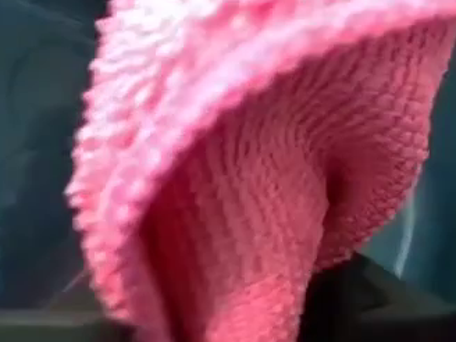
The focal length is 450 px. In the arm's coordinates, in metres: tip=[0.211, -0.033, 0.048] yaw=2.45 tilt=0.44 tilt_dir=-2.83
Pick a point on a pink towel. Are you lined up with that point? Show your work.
Pink towel: at (296, 129)
Spot straight below the gripper: (172, 200)
Offset right in the image ≈ -0.007 m (as if seen from straight overhead; perspective puts the point's pixel right of the landing spot)
Offset up in the image ≈ 0.021 m
Image right, in the arm's axes = (cos(yaw), sin(yaw)) = (cos(2.45), sin(2.45)) = (-0.770, 0.638)
Image up, in the arm's axes = (-sin(yaw), cos(yaw)) = (-0.638, -0.770)
Move = offset right × image right + offset up × image up = -0.007 × (-0.770, 0.638) + 0.021 × (-0.638, -0.770) = (-0.008, -0.021) m
Goal = tip + move = (0.211, -0.033) + (-0.008, -0.021) = (0.203, -0.054) m
Distance to move = √((-0.008)² + (-0.021)²) = 0.022 m
Lined up (within 0.02 m)? 0.022 ≥ 0.02, so no
